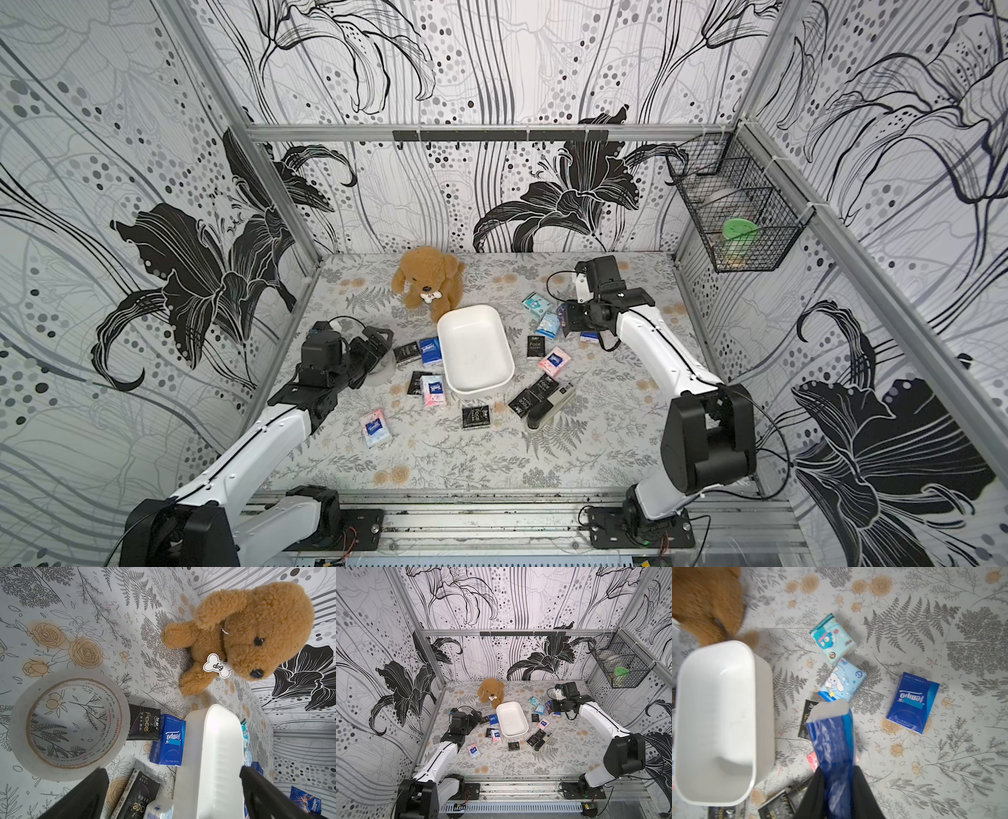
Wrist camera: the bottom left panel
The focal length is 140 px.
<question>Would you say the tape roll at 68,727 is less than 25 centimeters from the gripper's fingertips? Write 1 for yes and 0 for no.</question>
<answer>1</answer>
